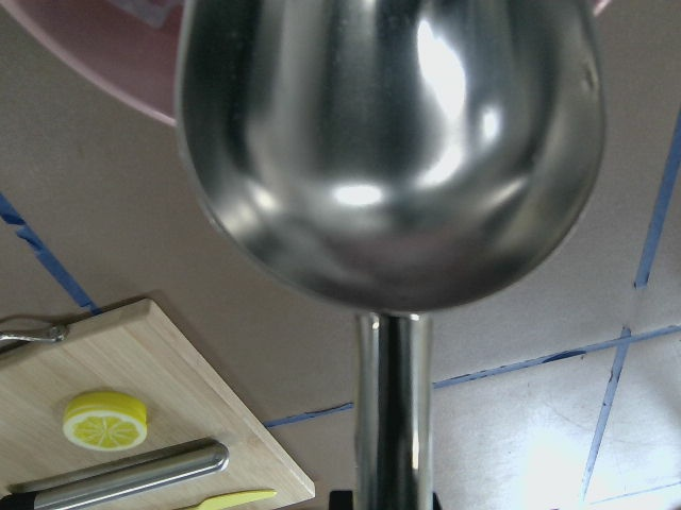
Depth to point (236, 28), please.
I'd say 11.1 cm.
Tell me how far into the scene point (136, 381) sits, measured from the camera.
Depth: 36.4 cm.
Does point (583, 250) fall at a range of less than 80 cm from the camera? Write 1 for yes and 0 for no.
1
